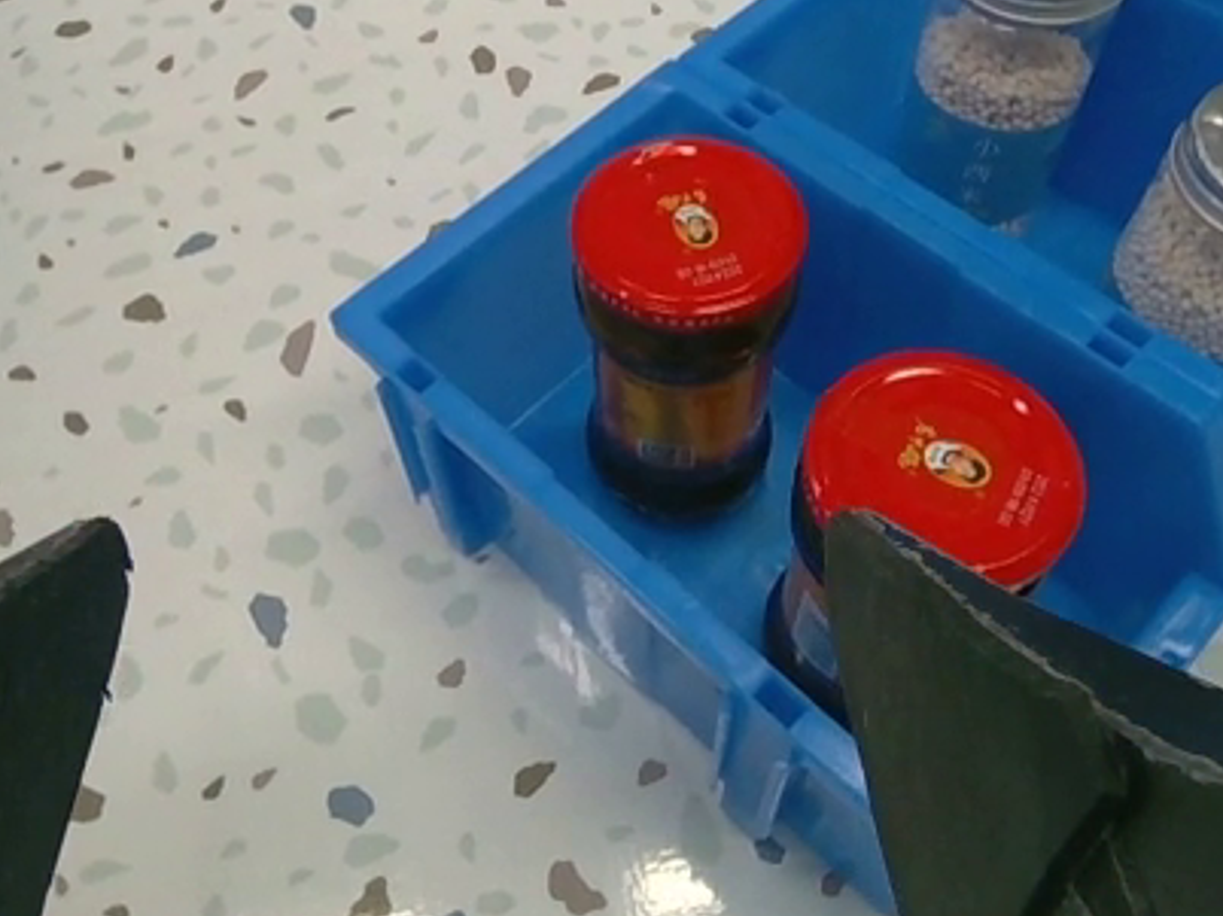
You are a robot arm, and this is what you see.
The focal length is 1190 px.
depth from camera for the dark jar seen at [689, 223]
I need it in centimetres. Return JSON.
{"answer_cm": 33.1}

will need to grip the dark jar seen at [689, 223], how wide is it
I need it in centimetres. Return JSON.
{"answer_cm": 5.5}

